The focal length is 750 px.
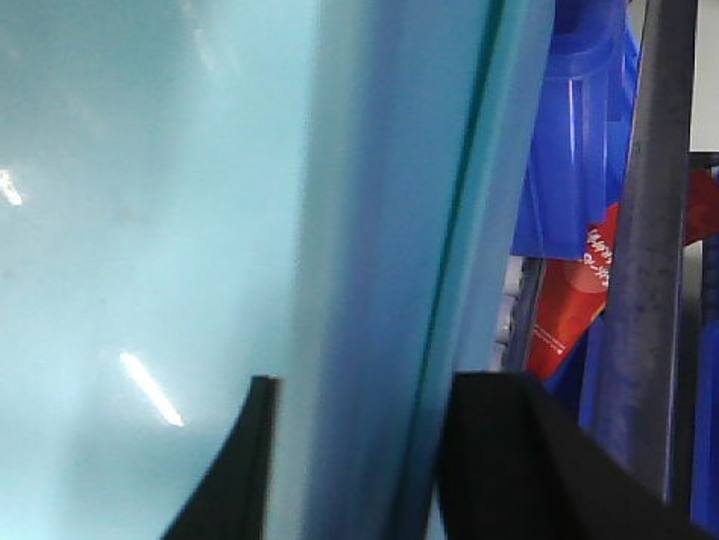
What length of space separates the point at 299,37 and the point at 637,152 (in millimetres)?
289

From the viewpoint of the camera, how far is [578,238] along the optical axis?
526 mm

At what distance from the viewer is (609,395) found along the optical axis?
36.8cm

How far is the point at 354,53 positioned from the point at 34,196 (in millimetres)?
167

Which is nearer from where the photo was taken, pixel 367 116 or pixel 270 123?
pixel 367 116

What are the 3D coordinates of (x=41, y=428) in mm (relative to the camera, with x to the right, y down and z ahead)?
(-88, 44, 216)

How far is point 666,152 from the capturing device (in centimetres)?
43.6

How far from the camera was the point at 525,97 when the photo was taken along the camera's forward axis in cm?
13.8

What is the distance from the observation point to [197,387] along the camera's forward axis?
0.205 m

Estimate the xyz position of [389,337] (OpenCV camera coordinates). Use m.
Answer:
(0.004, 0.008, 0.094)

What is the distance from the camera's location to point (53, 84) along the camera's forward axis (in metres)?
0.213

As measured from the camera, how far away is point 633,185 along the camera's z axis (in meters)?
0.429

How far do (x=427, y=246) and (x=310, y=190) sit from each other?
0.072 ft

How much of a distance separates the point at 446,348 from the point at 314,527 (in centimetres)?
3.1

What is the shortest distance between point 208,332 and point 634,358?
9.65 inches

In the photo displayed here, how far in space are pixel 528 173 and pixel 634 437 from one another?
188mm

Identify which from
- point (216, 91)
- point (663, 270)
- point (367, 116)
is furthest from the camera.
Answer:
point (663, 270)

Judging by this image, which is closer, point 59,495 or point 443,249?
point 443,249

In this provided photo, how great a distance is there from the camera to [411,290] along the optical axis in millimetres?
99

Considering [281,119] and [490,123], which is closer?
[490,123]

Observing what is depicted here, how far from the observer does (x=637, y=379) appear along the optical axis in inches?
14.39

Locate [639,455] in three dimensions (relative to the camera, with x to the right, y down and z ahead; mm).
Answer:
(128, 85, 346)

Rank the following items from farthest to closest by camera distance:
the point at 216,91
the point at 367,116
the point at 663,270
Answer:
the point at 663,270, the point at 216,91, the point at 367,116
